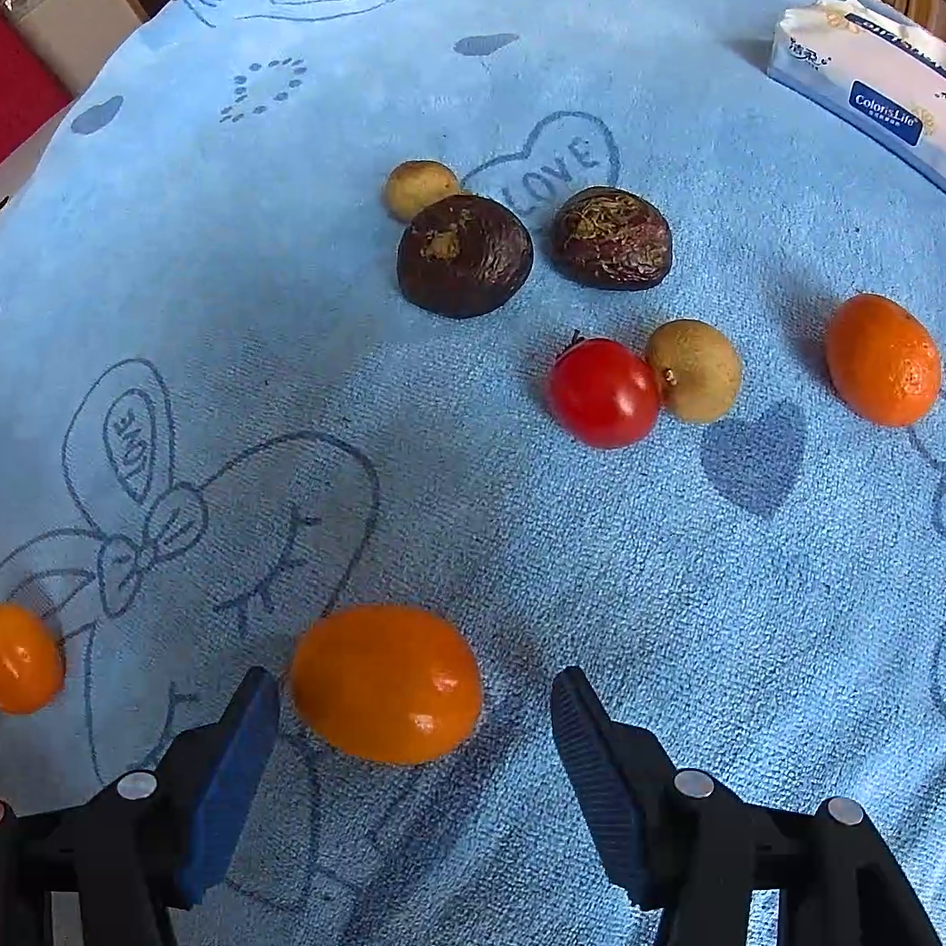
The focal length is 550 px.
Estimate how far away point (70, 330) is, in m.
0.208
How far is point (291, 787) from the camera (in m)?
0.136
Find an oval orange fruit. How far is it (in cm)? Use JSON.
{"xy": [12, 654], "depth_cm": 14.9}
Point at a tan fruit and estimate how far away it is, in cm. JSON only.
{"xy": [694, 360], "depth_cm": 11.6}
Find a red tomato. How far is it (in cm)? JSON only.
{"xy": [605, 397], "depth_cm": 12.1}
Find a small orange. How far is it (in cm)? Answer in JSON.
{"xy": [383, 678], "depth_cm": 11.3}
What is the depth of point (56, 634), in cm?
17.2
